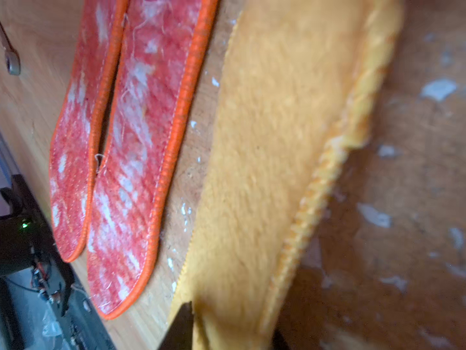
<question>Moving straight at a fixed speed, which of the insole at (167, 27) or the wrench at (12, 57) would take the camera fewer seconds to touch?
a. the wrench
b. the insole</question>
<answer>b. the insole</answer>
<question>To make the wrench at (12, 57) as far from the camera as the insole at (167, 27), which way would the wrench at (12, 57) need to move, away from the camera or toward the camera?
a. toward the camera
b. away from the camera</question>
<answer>a. toward the camera</answer>
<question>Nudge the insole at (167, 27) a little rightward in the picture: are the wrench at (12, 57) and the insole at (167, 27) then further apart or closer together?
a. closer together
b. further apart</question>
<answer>b. further apart</answer>
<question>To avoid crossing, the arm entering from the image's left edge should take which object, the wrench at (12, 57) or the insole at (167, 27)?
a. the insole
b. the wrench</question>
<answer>b. the wrench</answer>
